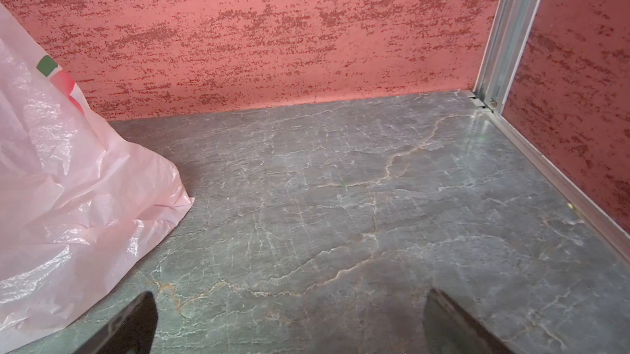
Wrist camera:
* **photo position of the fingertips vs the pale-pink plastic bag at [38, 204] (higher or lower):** lower
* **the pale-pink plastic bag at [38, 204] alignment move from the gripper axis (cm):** 17.8 to the left and 3.3 down
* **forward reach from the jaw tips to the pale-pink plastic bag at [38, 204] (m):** 0.102
